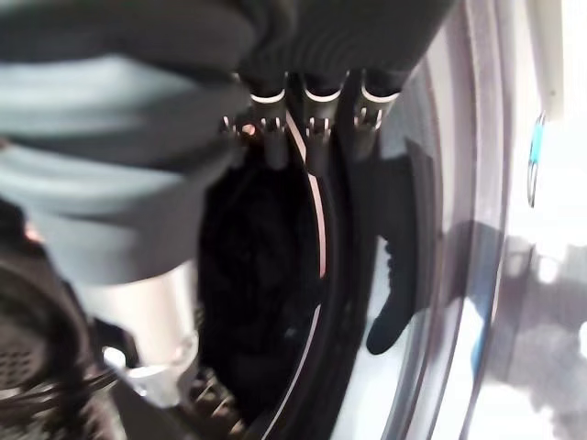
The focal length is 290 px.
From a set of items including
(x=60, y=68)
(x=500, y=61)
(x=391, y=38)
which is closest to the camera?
(x=60, y=68)

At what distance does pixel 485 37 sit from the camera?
15.9 cm

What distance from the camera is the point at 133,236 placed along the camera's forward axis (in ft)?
0.197

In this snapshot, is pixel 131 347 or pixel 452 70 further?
pixel 452 70

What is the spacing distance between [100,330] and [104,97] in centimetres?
5.6

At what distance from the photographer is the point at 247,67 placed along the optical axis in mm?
66

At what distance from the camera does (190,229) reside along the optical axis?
6.9cm

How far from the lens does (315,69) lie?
6.9 cm

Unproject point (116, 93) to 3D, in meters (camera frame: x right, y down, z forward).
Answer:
(-0.026, -0.022, 0.045)

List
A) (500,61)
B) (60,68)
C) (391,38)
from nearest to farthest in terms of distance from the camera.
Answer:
(60,68) → (391,38) → (500,61)

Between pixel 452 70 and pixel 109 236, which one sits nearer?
pixel 109 236

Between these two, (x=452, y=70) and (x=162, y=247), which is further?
(x=452, y=70)

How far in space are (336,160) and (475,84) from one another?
92mm

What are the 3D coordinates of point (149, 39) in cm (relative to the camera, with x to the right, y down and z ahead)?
(-1.9, -2.8, 4.2)

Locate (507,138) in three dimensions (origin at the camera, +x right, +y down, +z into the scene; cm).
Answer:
(15.1, -6.3, 19.2)

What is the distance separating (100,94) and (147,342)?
0.059m

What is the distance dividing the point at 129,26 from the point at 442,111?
0.181 m

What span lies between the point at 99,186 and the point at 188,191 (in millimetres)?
16

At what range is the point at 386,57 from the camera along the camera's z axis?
6.8cm

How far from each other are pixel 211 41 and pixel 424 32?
47mm

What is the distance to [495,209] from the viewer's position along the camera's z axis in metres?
0.211

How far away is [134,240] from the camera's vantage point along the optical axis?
0.061 m

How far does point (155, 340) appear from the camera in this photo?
7.6 cm
